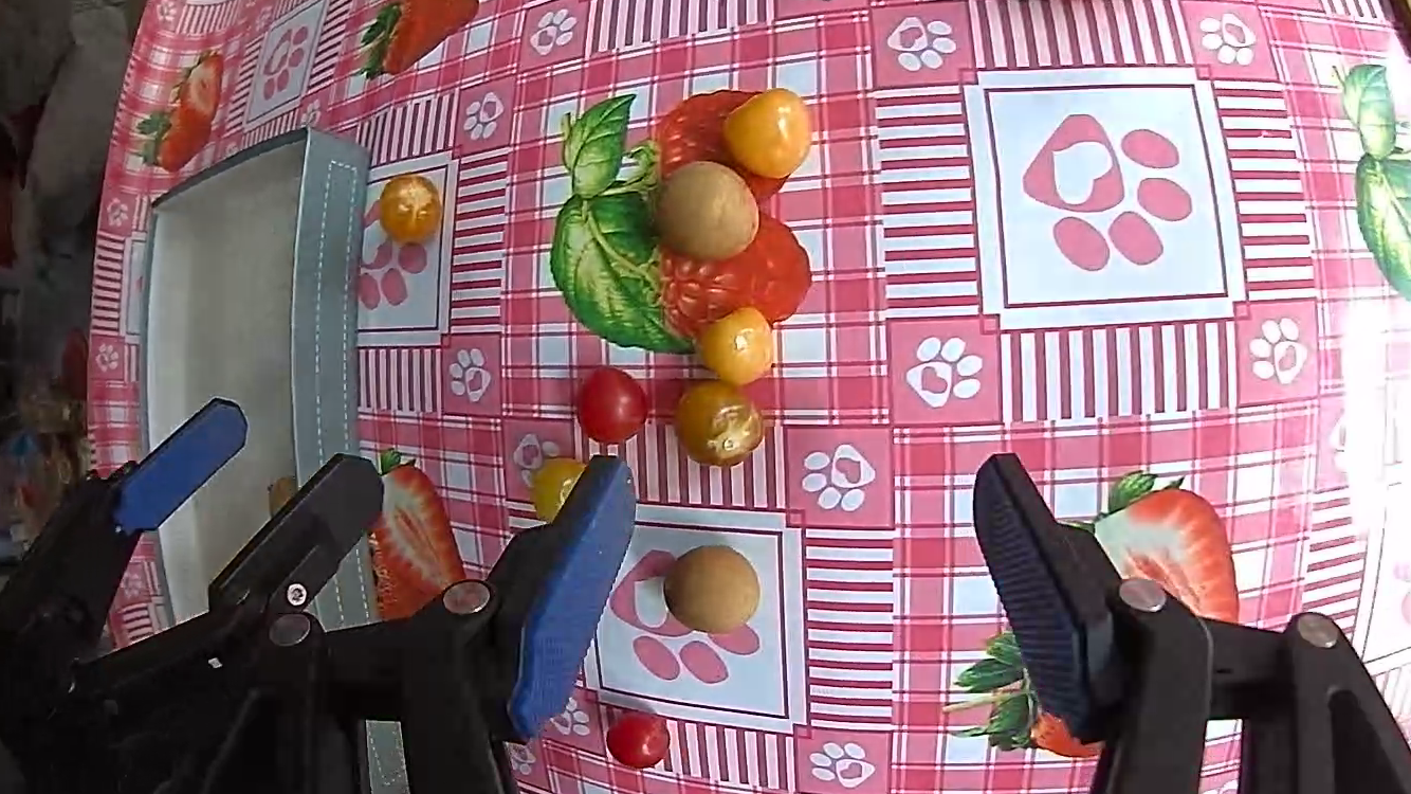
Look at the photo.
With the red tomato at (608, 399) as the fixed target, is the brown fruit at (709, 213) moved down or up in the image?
down
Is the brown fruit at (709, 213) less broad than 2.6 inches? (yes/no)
yes
